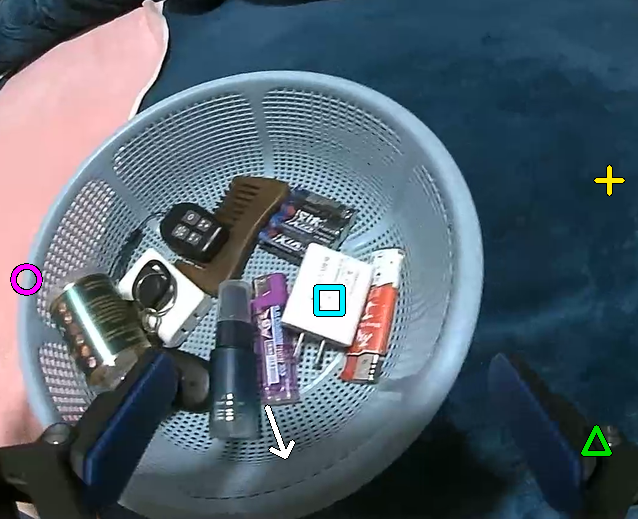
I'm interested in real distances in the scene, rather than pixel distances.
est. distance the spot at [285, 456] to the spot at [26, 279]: 18.3 cm
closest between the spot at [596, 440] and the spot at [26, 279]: The spot at [596, 440]
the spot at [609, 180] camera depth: 22.7 cm
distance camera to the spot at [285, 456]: 17.3 cm
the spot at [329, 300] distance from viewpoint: 19.4 cm
